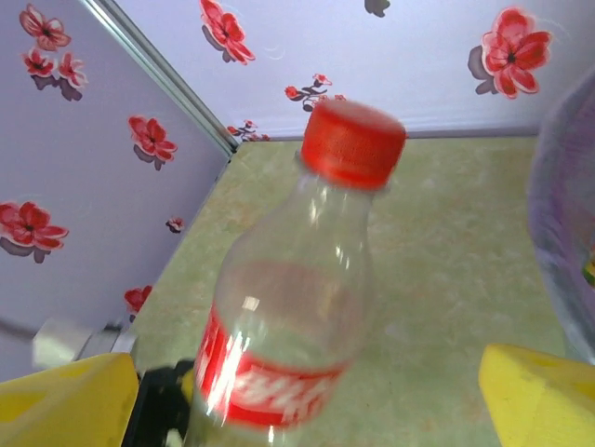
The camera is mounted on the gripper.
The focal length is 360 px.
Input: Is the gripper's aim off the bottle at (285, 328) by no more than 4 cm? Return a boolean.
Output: true
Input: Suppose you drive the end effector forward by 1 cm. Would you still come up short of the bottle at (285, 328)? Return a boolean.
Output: true
